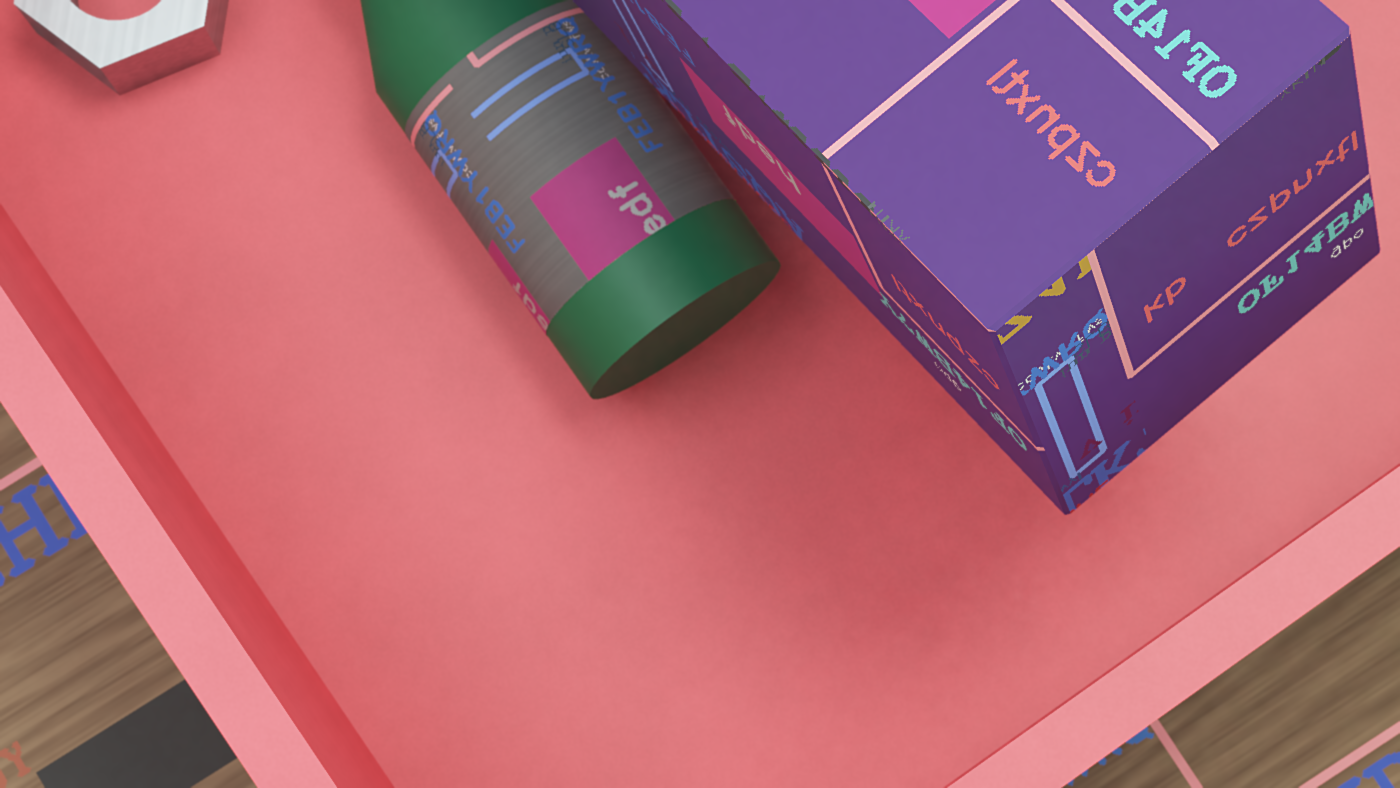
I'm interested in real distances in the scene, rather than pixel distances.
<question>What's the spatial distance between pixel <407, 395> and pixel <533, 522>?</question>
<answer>0.037 m</answer>
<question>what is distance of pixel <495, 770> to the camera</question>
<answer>0.590 m</answer>
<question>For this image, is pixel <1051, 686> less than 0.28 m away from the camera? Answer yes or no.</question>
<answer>no</answer>
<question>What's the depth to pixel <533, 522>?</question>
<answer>0.599 m</answer>
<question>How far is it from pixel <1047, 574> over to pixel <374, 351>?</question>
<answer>0.143 m</answer>
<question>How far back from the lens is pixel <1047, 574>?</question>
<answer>0.596 m</answer>
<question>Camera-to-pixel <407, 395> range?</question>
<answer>0.603 m</answer>
